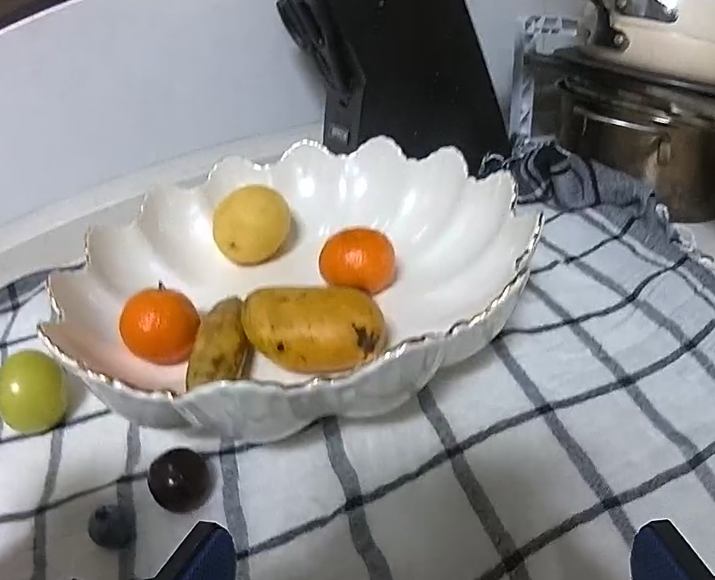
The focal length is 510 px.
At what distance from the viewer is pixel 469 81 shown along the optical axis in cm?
40.2

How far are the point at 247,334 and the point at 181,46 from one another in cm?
31.9

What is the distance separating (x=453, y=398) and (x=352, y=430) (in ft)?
0.176

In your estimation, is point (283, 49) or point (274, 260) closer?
point (274, 260)

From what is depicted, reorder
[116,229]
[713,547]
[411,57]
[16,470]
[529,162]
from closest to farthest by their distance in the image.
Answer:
[713,547] → [16,470] → [116,229] → [411,57] → [529,162]

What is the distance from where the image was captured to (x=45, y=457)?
9.50 inches

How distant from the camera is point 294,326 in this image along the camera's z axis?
24.3cm

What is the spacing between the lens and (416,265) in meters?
0.338

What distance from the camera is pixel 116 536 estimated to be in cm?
18.7

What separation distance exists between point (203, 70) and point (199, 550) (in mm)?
448

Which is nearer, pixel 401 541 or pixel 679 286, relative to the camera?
pixel 401 541

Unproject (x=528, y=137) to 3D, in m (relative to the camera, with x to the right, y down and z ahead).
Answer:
(0.178, -0.172, 0.514)

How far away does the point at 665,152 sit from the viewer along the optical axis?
0.368 m

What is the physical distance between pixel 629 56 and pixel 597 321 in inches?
10.10

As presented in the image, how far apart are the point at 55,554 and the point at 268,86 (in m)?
0.427

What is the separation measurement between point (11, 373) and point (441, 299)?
26.0cm

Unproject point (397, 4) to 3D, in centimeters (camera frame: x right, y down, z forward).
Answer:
(2.2, -22.4, 34.8)

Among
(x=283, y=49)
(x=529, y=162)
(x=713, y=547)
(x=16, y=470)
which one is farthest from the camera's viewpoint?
(x=283, y=49)

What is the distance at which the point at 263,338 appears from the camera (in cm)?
24.6

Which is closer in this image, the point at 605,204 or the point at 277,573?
the point at 277,573

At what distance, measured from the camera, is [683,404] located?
22.0 cm

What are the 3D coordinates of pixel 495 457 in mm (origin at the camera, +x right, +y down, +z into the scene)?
(61, 75, 212)

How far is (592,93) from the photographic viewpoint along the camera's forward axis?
405mm
